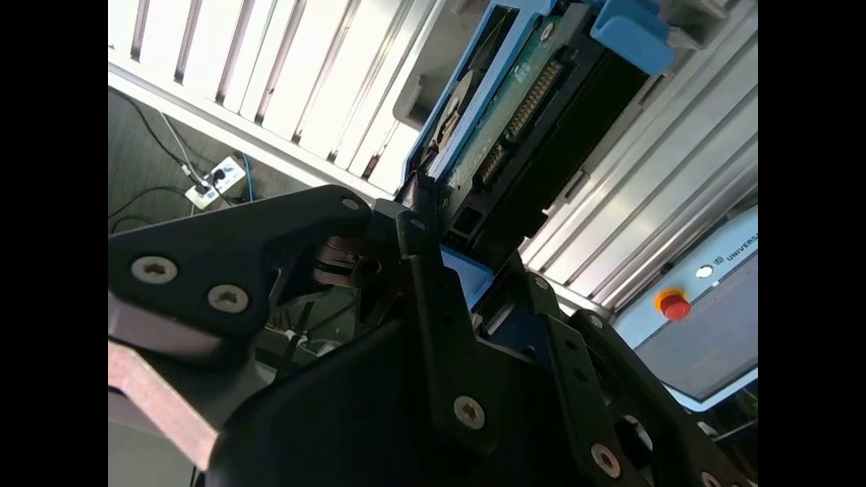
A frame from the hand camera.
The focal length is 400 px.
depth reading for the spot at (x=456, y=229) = 5.1 inches
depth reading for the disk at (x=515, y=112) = 4.6 inches
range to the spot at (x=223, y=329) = 2.5 inches
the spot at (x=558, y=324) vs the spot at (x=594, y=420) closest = The spot at (x=594, y=420)
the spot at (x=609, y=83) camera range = 4.1 inches
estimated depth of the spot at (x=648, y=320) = 19.2 inches
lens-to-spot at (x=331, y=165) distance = 16.9 inches
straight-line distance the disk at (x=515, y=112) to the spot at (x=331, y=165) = 13.4 inches
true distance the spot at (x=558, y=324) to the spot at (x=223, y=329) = 3.0 inches
